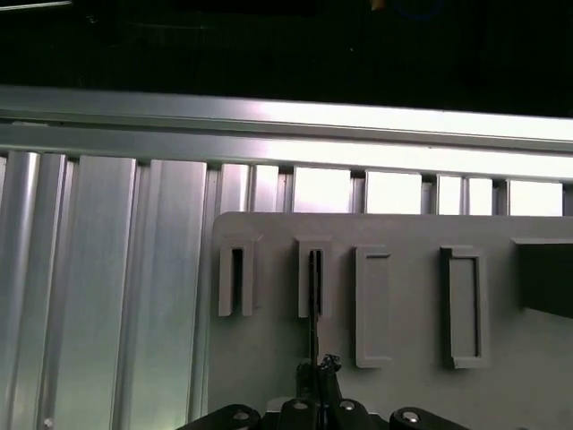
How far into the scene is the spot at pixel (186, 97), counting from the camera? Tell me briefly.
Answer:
7.6 inches from the camera.
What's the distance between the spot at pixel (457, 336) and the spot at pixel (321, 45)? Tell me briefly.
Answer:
Straight line: 36.0 inches.
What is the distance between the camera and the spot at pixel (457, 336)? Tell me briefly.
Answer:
Maybe 6.8 inches.
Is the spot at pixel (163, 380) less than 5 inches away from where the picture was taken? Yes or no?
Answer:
no
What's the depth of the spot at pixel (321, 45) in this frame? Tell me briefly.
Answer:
It's roughly 36.5 inches from the lens.
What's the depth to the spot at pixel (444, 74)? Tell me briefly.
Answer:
About 36.7 inches.
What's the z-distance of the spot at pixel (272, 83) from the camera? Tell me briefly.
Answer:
Roughly 35.7 inches.
